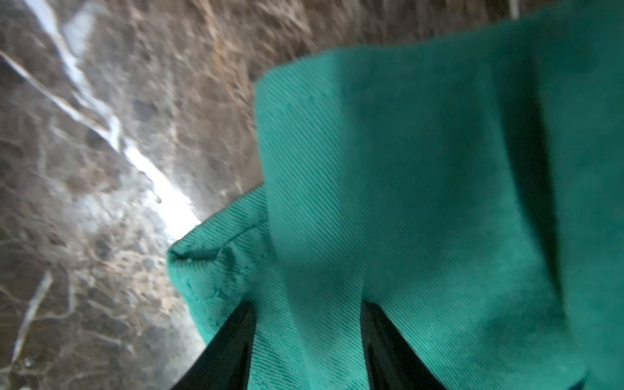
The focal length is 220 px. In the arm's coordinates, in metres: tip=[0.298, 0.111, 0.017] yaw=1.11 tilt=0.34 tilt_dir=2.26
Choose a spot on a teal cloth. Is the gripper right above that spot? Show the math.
Teal cloth: pixel (438, 201)
Where the gripper would land: (307, 313)
Offset right in the picture ≈ 0.056 m
Offset up in the picture ≈ 0.046 m
Picture right, in the arm's axes = (cos(yaw), sin(yaw)) = (cos(1.11), sin(1.11)) = (0.445, 0.896)
Picture up, in the arm's axes = (-sin(yaw), cos(yaw)) = (-0.896, 0.445)
Move = offset right · picture right + offset up · picture up = 0.056 · (0.445, 0.896) + 0.046 · (-0.896, 0.445) = (-0.016, 0.071) m
New position = tip + move = (0.298, 0.111) + (-0.016, 0.071) = (0.282, 0.182) m
Distance to move = √((-0.016)² + 0.071²) = 0.073 m
Lined up (within 0.02 m)? 0.073 ≥ 0.02, so no
